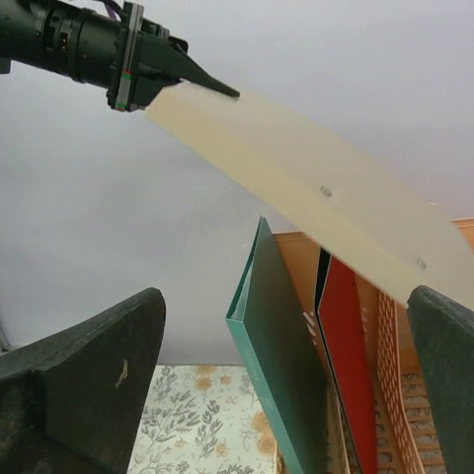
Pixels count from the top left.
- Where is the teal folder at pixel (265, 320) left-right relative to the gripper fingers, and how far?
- left 2.3 cm
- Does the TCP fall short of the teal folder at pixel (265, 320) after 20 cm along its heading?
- no
